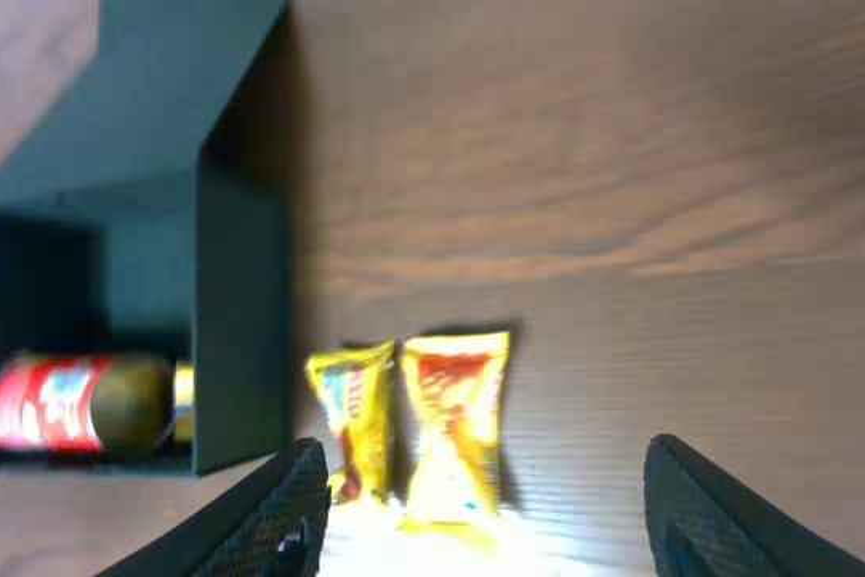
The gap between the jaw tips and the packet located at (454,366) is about 8.1 in.
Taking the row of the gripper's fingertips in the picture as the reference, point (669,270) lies above it.
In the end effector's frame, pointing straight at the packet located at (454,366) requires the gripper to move down.
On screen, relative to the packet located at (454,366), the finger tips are lower.
